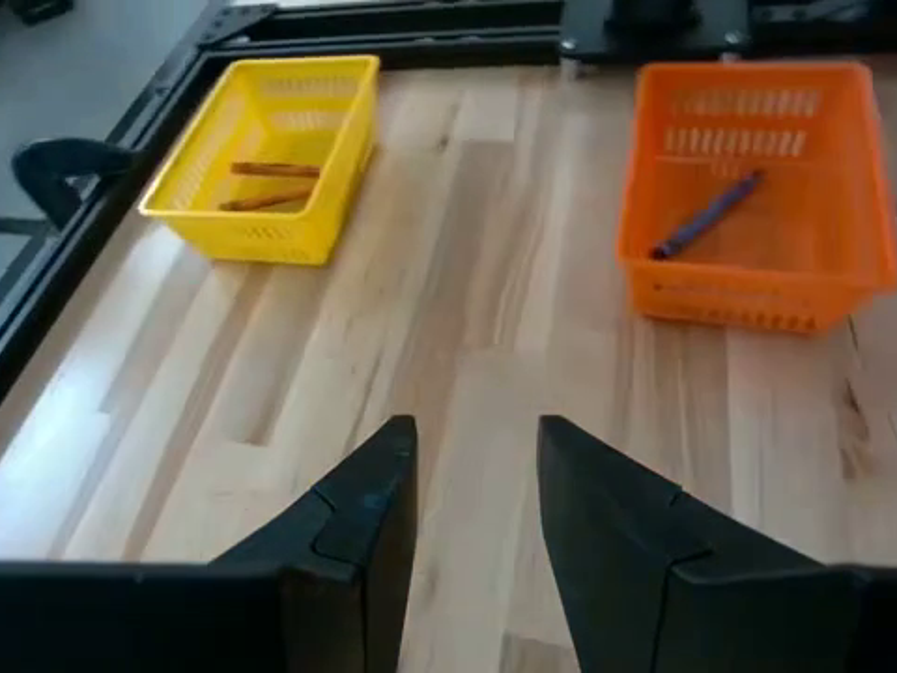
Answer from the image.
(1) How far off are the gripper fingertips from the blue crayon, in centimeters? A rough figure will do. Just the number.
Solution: 30
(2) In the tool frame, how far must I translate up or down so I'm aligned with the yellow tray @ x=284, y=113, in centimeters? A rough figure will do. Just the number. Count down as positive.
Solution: -6
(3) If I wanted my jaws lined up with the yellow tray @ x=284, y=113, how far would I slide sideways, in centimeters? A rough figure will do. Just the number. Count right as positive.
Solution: -12
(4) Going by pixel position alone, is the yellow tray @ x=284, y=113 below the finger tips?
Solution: no
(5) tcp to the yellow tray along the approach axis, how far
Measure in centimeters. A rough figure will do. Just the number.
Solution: 38
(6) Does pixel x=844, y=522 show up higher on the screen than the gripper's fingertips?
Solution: no
